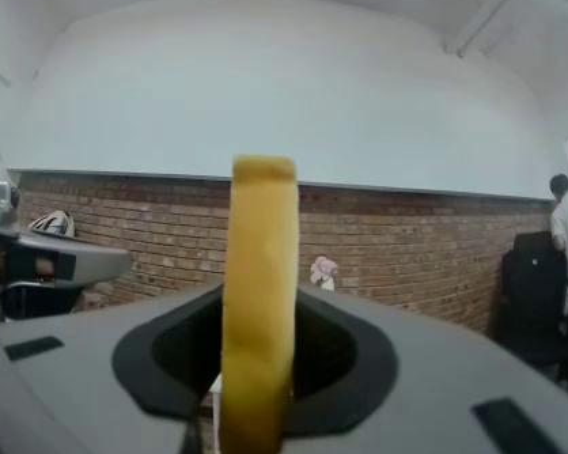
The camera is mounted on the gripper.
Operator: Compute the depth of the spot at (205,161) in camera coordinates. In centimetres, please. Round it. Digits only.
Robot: 92
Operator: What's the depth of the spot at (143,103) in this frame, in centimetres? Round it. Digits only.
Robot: 87
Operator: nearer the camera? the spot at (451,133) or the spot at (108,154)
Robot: spot at (108,154)
